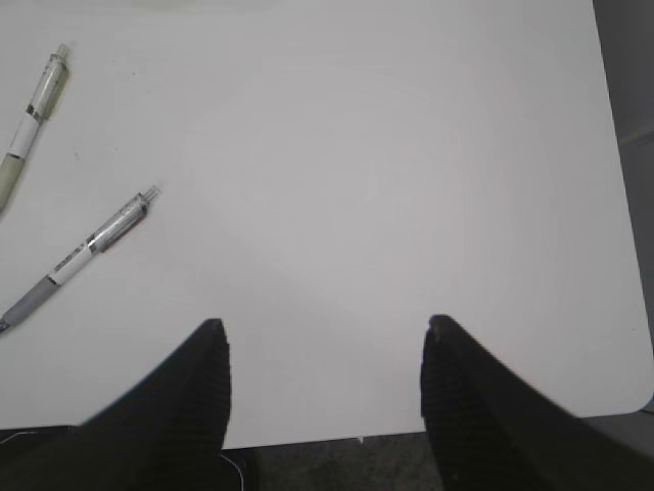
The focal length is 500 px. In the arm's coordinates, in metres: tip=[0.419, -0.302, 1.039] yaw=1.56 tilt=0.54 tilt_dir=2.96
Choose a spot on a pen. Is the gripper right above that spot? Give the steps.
Pen: pixel (135, 210)
Going straight down, the gripper lands at: (281, 295)
Gap right in the picture ≈ -0.108 m
Gap up in the picture ≈ 0.063 m
Picture right, in the arm's axes = (cos(yaw), sin(yaw)) = (cos(1.56), sin(1.56)) = (0.011, 1.000)
Picture up, in the arm's axes = (-sin(yaw), cos(yaw)) = (-1.000, 0.011)
Move = gap right · picture right + gap up · picture up = -0.108 · (0.011, 1.000) + 0.063 · (-1.000, 0.011) = (-0.064, -0.107) m
Target = tip + move = (0.419, -0.302) + (-0.064, -0.107) = (0.355, -0.409) m
Distance to move = √((-0.064)² + (-0.107)²) = 0.125 m
Lined up (within 0.02 m)? 0.125 ≥ 0.02, so no
